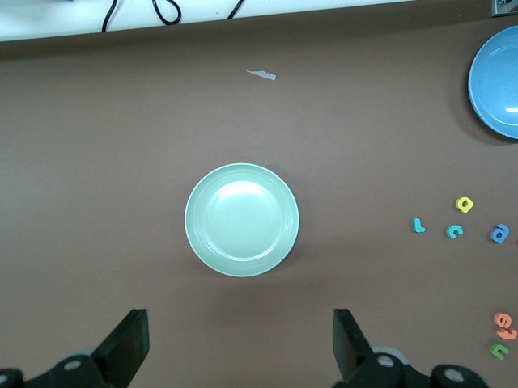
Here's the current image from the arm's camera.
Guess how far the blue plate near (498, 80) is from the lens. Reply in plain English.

The distance between the lens and the blue plate near (498, 80) is 0.553 m.

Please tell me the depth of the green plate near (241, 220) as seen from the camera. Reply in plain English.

The camera is separated from the green plate near (241, 220) by 0.564 m.

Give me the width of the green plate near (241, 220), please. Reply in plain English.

The real width of the green plate near (241, 220) is roughly 0.200 m.

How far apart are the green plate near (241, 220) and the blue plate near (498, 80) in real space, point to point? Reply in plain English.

A straight line from the green plate near (241, 220) to the blue plate near (498, 80) would be 0.520 m long.

